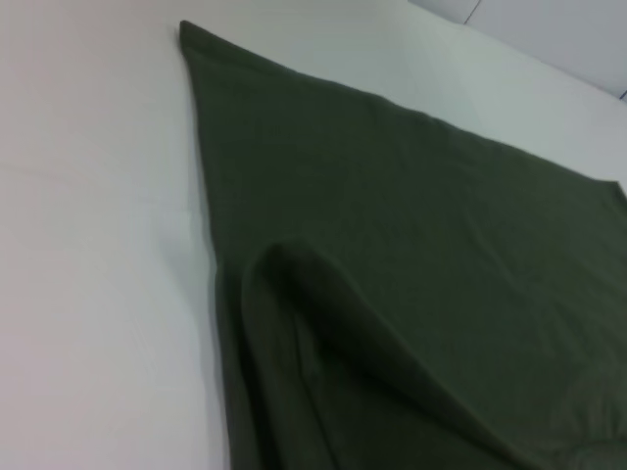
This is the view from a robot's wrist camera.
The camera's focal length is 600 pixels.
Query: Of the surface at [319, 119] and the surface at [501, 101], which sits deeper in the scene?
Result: the surface at [501, 101]
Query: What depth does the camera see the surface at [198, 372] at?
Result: 0.251 meters
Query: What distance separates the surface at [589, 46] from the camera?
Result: 0.947 meters
